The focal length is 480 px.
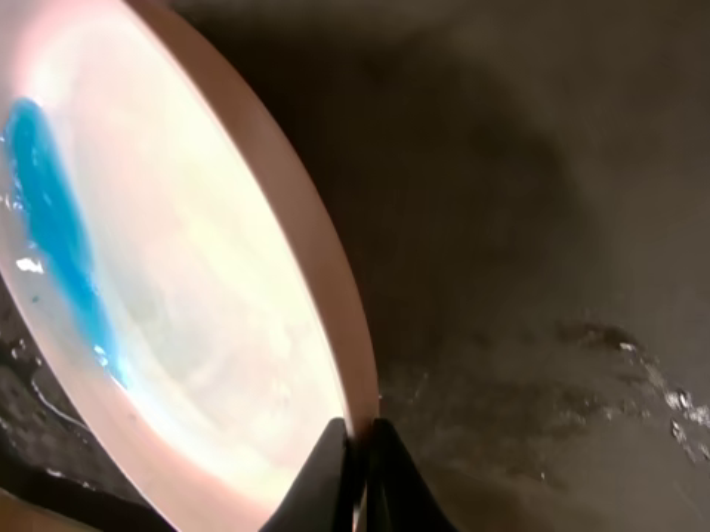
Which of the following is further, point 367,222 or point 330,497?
point 367,222

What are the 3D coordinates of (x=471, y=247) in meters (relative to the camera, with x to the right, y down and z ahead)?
(0.036, -0.006, 0.149)

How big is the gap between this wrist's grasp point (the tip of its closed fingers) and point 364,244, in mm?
77

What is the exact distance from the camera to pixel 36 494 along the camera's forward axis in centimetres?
28.7

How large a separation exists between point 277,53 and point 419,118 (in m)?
0.05

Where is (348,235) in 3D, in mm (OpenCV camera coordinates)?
(-2, -10, 160)

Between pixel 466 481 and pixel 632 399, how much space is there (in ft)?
0.23

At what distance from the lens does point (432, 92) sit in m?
0.13

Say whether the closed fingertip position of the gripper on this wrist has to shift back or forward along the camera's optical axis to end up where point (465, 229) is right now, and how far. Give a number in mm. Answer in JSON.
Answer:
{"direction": "forward", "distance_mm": 52}

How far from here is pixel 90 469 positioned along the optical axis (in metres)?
0.27

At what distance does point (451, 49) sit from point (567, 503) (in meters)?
0.17

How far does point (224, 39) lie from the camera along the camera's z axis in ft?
0.47

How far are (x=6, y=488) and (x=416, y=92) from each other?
1.090 ft

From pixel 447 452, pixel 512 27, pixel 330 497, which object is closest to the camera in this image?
pixel 330 497

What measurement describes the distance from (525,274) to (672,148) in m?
0.05

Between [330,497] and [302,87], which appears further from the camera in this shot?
[302,87]

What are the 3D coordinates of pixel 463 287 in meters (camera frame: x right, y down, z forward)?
(0.035, 0.007, 0.155)

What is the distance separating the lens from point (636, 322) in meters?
0.14

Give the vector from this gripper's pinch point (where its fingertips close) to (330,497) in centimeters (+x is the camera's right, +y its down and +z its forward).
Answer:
(-0.4, -0.4, -3.2)

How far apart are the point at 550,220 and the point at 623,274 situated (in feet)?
0.09

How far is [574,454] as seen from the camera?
6.66 inches

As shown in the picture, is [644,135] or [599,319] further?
[599,319]

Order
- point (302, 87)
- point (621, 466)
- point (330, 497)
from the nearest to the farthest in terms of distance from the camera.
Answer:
point (330, 497)
point (302, 87)
point (621, 466)

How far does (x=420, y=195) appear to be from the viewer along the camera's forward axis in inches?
5.78

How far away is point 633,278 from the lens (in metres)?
0.14

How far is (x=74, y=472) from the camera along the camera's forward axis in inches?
10.86

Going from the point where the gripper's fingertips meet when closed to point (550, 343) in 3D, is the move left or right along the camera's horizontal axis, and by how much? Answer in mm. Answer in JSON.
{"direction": "right", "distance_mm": 63}
